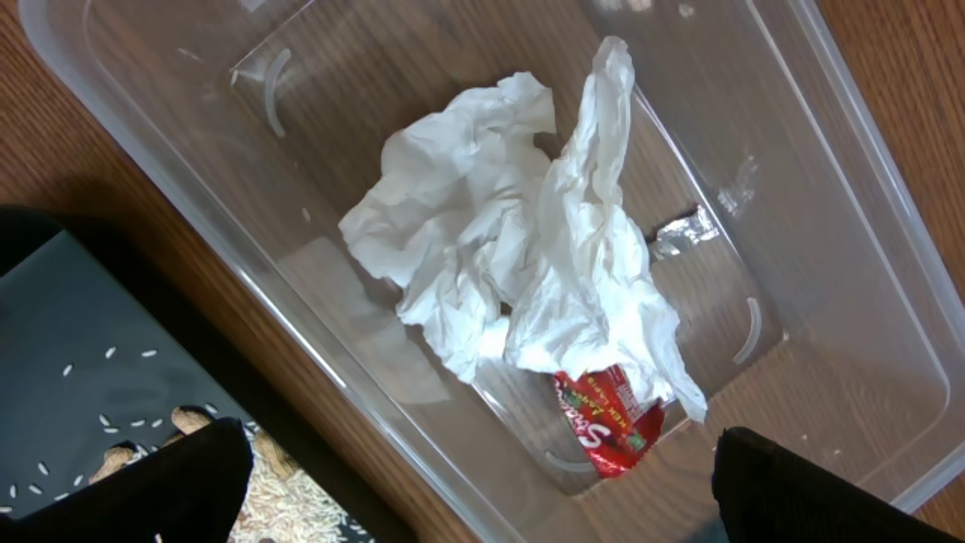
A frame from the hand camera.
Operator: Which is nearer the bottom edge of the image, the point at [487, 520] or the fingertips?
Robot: The point at [487, 520] is nearer the bottom of the image than the fingertips.
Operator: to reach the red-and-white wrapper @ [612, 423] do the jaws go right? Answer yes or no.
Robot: Yes.
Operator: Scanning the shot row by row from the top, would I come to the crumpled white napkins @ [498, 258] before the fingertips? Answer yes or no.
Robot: Yes.
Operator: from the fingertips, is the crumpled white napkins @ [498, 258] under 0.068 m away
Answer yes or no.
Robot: No.
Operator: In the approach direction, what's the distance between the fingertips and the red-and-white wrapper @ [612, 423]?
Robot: 0.098 m more.
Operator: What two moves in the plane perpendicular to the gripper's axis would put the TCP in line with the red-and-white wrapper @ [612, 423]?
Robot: Shift 0.059 m right and 0.086 m down.
